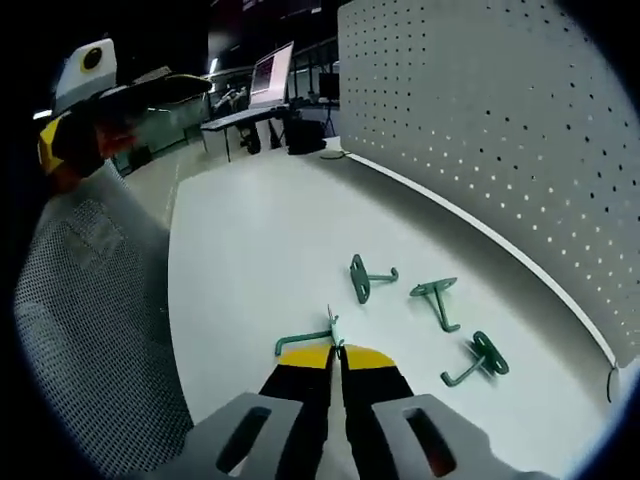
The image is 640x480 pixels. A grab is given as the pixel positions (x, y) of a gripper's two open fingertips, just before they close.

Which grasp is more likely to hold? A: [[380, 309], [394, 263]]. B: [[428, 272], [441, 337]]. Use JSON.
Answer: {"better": "B", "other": "misses"}

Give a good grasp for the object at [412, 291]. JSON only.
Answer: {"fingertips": [[429, 330], [431, 273]]}

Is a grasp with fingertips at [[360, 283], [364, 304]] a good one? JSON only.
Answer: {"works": false, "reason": "finger_hits_object"}

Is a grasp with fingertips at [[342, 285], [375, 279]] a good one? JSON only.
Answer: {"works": true}

